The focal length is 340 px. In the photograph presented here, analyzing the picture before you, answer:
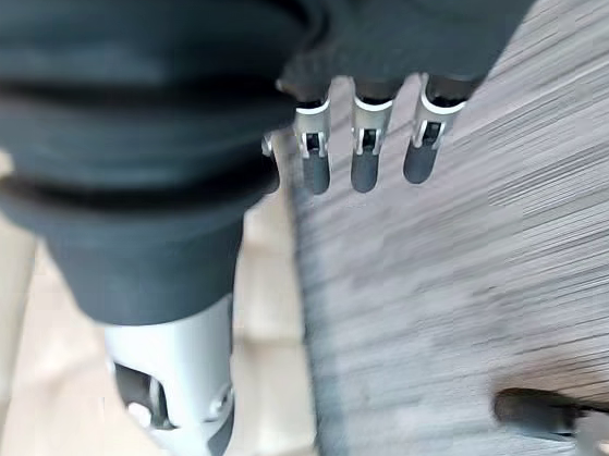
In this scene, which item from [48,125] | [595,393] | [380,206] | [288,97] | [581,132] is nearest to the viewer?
[48,125]

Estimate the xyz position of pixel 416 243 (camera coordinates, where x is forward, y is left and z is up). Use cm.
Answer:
(70.9, -22.9, -3.3)

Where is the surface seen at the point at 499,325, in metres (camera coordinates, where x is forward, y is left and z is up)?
(0.591, -0.336, -0.170)

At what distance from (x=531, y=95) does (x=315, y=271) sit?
21.56 inches

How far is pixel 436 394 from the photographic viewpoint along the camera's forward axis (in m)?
0.61

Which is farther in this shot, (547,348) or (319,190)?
(547,348)

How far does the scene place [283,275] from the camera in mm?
719

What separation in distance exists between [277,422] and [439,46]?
0.59 metres

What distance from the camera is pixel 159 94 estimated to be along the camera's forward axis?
0.04 metres

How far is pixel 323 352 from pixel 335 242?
255mm

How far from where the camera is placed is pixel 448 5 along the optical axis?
6.8cm

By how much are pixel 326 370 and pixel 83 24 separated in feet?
2.55

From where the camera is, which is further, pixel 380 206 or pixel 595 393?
pixel 380 206

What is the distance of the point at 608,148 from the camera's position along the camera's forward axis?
1.912 ft

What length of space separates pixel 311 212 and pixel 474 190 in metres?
0.37

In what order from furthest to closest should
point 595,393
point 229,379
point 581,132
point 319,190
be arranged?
point 581,132, point 595,393, point 319,190, point 229,379

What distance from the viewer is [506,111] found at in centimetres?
69.2

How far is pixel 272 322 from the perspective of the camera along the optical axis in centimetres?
63.1

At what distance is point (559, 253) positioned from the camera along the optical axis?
577mm

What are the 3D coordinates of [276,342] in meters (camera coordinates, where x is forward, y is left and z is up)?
(0.616, 0.052, -0.212)

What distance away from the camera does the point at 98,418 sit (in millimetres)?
477

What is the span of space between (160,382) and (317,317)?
0.71 m

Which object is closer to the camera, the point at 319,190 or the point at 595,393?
the point at 319,190
